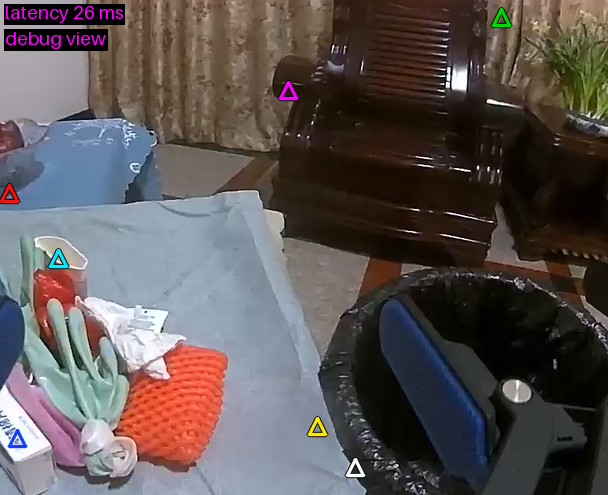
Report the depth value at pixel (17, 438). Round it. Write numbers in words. twenty-three centimetres
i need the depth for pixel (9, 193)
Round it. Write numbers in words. sixty-five centimetres
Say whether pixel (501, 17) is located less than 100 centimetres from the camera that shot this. no
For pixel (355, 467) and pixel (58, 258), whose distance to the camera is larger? pixel (58, 258)
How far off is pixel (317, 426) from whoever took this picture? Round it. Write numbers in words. thirty-four centimetres
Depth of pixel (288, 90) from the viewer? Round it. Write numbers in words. one hundred thirty-six centimetres
